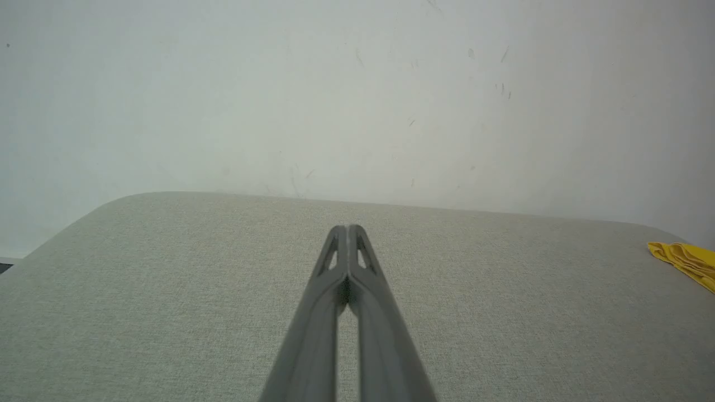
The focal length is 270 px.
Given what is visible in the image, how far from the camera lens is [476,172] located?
0.609m

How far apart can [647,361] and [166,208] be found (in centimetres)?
59.4

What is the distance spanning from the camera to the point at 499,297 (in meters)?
0.283

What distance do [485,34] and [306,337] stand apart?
1.895 ft

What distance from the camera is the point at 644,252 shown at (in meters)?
0.411

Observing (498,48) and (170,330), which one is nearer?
(170,330)

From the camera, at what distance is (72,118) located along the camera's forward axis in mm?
535

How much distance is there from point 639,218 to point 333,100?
32.35 inches

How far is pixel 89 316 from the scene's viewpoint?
0.754 feet

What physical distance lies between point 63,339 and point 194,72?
1.498 ft

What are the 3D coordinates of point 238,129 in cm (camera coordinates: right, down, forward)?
(-23.6, -13.4, 55.6)

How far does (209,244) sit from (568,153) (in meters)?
0.711

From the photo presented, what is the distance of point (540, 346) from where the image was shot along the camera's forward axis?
23.6cm

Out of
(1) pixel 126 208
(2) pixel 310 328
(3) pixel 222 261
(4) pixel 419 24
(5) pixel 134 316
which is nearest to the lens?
(2) pixel 310 328

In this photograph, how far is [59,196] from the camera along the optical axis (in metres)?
0.619

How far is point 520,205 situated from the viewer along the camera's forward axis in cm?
65.2

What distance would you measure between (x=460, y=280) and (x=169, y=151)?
604 millimetres

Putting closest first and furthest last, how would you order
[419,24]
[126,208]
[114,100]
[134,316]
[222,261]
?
[134,316], [222,261], [126,208], [419,24], [114,100]

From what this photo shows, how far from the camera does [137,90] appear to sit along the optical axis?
514mm

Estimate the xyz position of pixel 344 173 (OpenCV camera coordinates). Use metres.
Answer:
(-0.023, -0.047, 0.606)

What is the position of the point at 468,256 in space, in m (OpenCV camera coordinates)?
(0.141, 0.076, 0.343)

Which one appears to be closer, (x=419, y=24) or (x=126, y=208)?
(x=126, y=208)

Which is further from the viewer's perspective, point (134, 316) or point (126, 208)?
point (126, 208)
